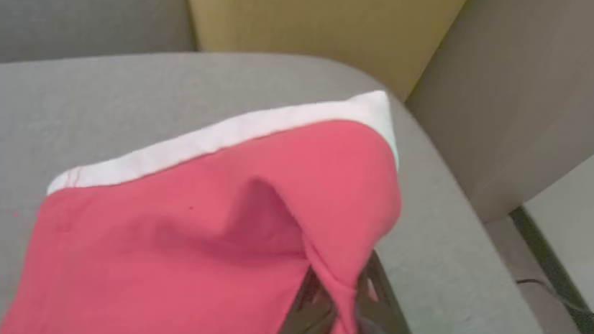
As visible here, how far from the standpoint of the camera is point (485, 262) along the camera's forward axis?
0.23 meters

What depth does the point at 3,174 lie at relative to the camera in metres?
0.20

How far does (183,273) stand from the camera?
0.17 meters

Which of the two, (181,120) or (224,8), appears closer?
(181,120)

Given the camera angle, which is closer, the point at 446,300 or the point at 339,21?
the point at 446,300

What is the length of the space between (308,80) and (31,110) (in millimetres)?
187

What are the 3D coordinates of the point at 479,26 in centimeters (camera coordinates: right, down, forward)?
(22.7, -17.5, 45.0)

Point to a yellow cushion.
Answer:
[325, 6]

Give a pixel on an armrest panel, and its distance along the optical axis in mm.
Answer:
[561,63], 365 mm

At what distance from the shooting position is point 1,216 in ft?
0.59

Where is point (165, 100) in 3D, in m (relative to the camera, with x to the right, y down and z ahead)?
(-0.086, -0.042, 0.256)

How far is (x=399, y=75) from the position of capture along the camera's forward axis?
0.49 metres

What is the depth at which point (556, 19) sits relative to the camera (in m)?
0.37

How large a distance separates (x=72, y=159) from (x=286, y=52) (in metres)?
0.26

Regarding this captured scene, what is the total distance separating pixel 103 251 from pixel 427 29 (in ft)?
1.37

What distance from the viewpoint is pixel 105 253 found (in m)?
0.17

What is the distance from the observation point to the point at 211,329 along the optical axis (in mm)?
153

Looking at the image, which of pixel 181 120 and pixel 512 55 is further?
pixel 512 55

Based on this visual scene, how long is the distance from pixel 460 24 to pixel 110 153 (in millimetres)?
447
